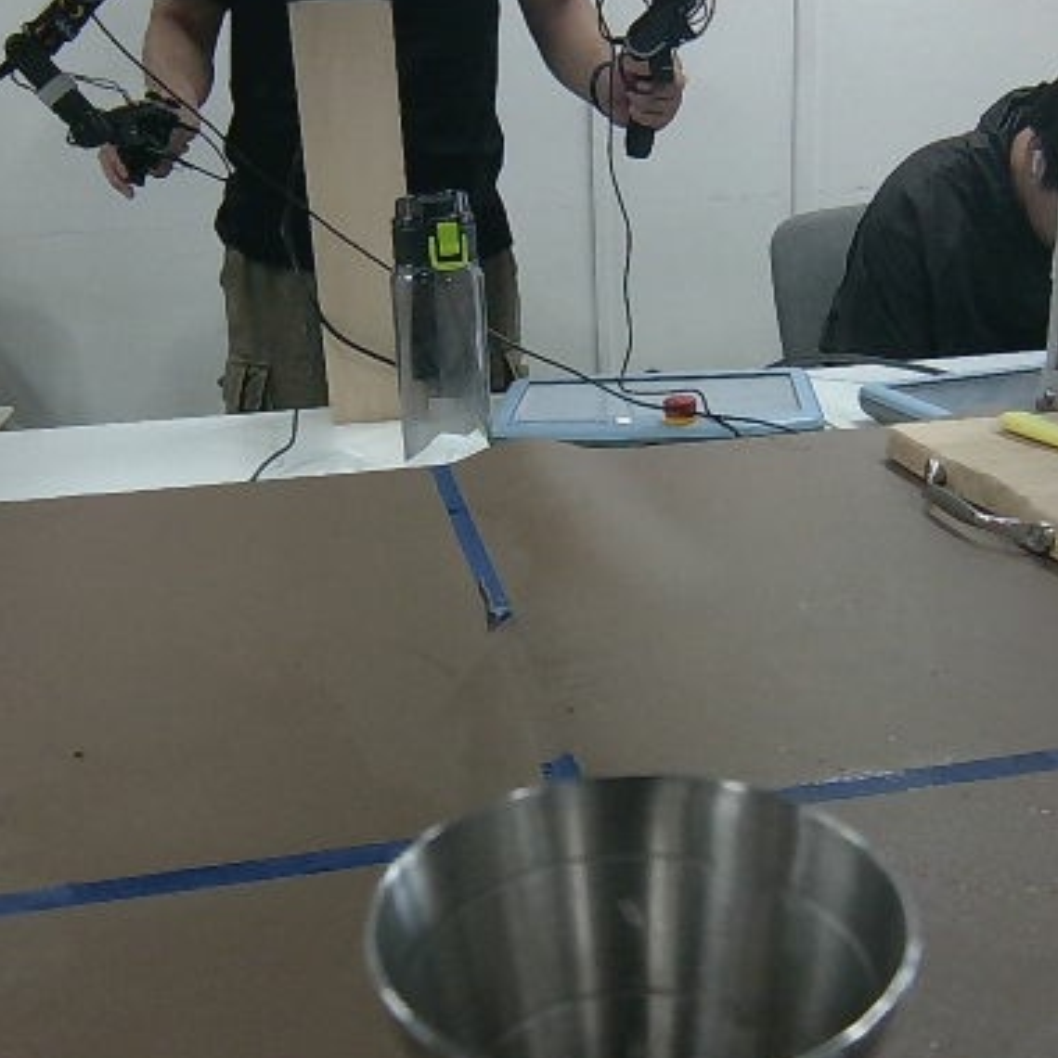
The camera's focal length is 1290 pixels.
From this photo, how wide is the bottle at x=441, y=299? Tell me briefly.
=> Side to side, the width of the bottle at x=441, y=299 is about 6.6 centimeters.
